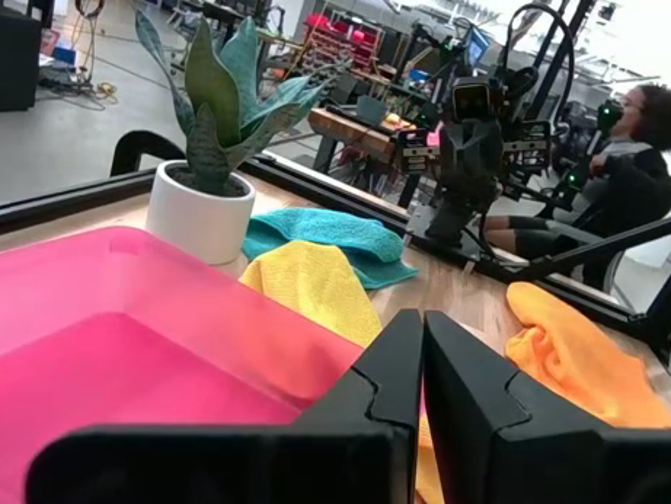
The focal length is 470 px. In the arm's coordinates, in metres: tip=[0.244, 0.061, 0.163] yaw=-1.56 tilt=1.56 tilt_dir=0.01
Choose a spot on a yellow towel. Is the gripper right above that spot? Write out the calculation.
Yellow towel: at (300, 274)
Spot straight below the gripper: below the image
Error right in the image: about -0.043 m
Error up in the image: about 0.262 m
Image right, in the arm's axes = (cos(yaw), sin(yaw)) = (cos(-1.56), sin(-1.56)) = (0.011, -1.000)
Image up, in the arm's axes = (-sin(yaw), cos(yaw)) = (1.000, 0.011)
Move = error right * image right + error up * image up = -0.043 * (0.011, -1.000) + 0.262 * (1.000, 0.011) = (0.262, 0.046) m
New position = tip + move = (0.244, 0.061) + (0.262, 0.046) = (0.506, 0.107) m
Length of the move = sqrt(0.262^2 + 0.046^2) = 0.266 m
Lined up (within 0.02 m)? 0.266 >= 0.02, so no
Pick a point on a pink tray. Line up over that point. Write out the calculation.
Pink tray: at (86, 329)
Spot straight below the gripper: below the image
Error right in the image: about -0.172 m
Error up in the image: about 0.196 m
Image right, in the arm's axes = (cos(yaw), sin(yaw)) = (cos(-1.56), sin(-1.56)) = (0.011, -1.000)
Image up, in the arm's axes = (-sin(yaw), cos(yaw)) = (1.000, 0.011)
Move = error right * image right + error up * image up = -0.172 * (0.011, -1.000) + 0.196 * (1.000, 0.011) = (0.194, 0.174) m
New position = tip + move = (0.244, 0.061) + (0.194, 0.174) = (0.438, 0.235) m
Length of the move = sqrt(0.194^2 + 0.174^2) = 0.261 m
Lined up already (within 0.02 m)? 0.261 >= 0.02, so no
